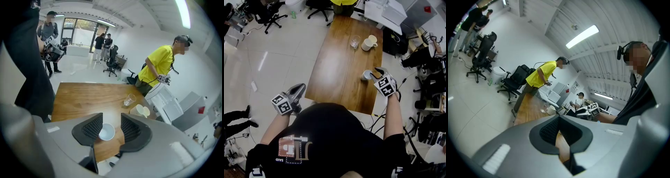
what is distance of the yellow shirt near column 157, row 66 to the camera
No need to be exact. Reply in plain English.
From where the picture was taken, the yellow shirt near column 157, row 66 is about 55cm away.
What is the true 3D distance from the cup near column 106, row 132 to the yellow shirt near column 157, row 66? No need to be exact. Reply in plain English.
A straight line from the cup near column 106, row 132 to the yellow shirt near column 157, row 66 would be 92cm long.
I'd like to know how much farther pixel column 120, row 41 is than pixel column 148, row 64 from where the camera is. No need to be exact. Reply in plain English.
The depth of pixel column 120, row 41 minus the depth of pixel column 148, row 64 comes out to 244cm.
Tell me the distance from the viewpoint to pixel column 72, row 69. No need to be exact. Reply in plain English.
The z-distance from the camera to pixel column 72, row 69 is 166cm.
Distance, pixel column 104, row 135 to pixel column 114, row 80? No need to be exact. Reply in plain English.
The distance from pixel column 104, row 135 to pixel column 114, row 80 is 200cm.
